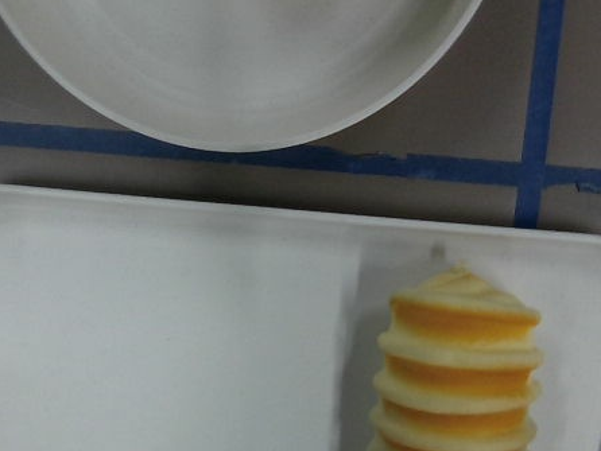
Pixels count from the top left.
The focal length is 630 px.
**Question:** Work out how far point (600, 278) is from the camera's viewpoint.
**Answer:** The depth is 25.7 centimetres.

**Question:** Work out how far point (225, 249) is from the camera's viewpoint.
**Answer:** The depth is 26.7 centimetres.

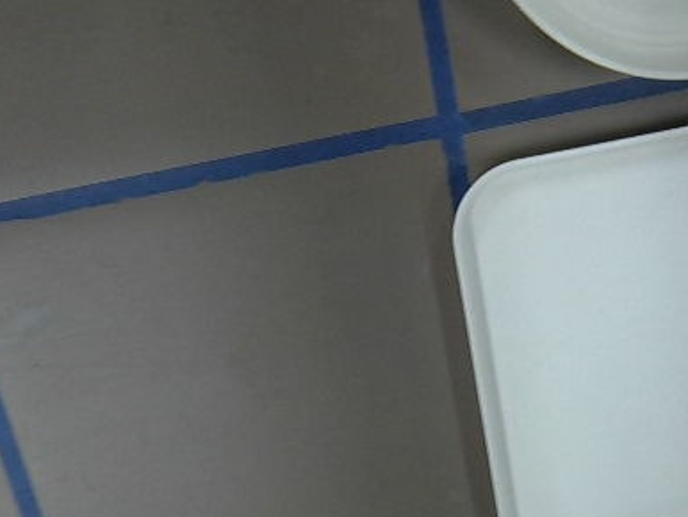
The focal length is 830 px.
**Question:** Work out how far point (150, 405) is from the camera's viewpoint.
**Answer:** The depth is 41.4 centimetres.

**Question:** Work out how far point (250, 27) is from the camera's viewpoint.
**Answer:** The depth is 37.8 centimetres.

